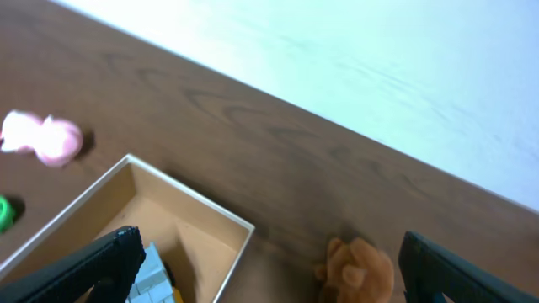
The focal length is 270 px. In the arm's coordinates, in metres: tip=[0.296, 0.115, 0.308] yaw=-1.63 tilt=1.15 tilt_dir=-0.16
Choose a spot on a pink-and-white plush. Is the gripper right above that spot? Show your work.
Pink-and-white plush: pixel (49, 137)
Going straight down, the gripper lands: below the image
Error right in the image ≈ -0.274 m
Error up in the image ≈ 0.236 m
Image right, in the arm's axes = (cos(yaw), sin(yaw)) = (cos(-1.63), sin(-1.63)) = (-0.059, -0.998)
Image up, in the arm's axes = (-sin(yaw), cos(yaw)) = (0.998, -0.059)
Move = error right · image right + error up · image up = -0.274 · (-0.059, -0.998) + 0.236 · (0.998, -0.059) = (0.252, 0.260) m
New position = tip + move = (0.296, 0.115) + (0.252, 0.260) = (0.548, 0.375) m
Distance to move = √(0.252² + 0.260²) = 0.362 m
Lined up (within 0.02 m)? 0.362 ≥ 0.02, so no
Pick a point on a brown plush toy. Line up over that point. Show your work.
Brown plush toy: pixel (356, 273)
Going straight down, the gripper lands: below the image
Error right in the image ≈ 0.172 m
Error up in the image ≈ 0.074 m
Image right, in the arm's axes = (cos(yaw), sin(yaw)) = (cos(-1.63), sin(-1.63)) = (-0.059, -0.998)
Image up, in the arm's axes = (-sin(yaw), cos(yaw)) = (0.998, -0.059)
Move = error right · image right + error up · image up = 0.172 · (-0.059, -0.998) + 0.074 · (0.998, -0.059) = (0.064, -0.176) m
New position = tip + move = (0.296, 0.115) + (0.064, -0.176) = (0.360, -0.061) m
Distance to move = √(0.064² + (-0.176)²) = 0.187 m
Lined up before the move (within 0.02 m)? 0.187 ≥ 0.02, so no
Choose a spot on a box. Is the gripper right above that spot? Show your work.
Box: pixel (199, 235)
Going straight down, the gripper lands: below the image
Error right in the image ≈ -0.037 m
Error up in the image ≈ 0.132 m
Image right, in the arm's axes = (cos(yaw), sin(yaw)) = (cos(-1.63), sin(-1.63)) = (-0.059, -0.998)
Image up, in the arm's axes = (-sin(yaw), cos(yaw)) = (0.998, -0.059)
Move = error right · image right + error up · image up = -0.037 · (-0.059, -0.998) + 0.132 · (0.998, -0.059) = (0.134, 0.029) m
New position = tip + move = (0.296, 0.115) + (0.134, 0.029) = (0.430, 0.144) m
Distance to move = √(0.134² + 0.029²) = 0.137 m
Lined up (within 0.02 m)? 0.137 ≥ 0.02, so no
